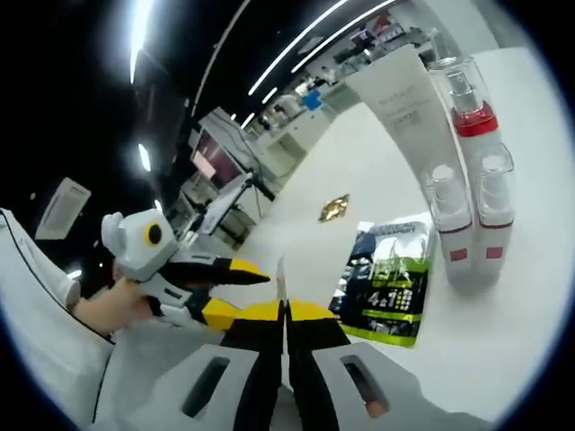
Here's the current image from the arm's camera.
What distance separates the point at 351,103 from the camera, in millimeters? About 1641mm.
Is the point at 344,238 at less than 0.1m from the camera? No.
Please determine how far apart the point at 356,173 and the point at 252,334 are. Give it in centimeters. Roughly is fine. About 41cm.
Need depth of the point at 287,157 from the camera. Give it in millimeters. About 3575mm.
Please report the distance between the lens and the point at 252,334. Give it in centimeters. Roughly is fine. About 7cm.
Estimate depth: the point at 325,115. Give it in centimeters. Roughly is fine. About 225cm.
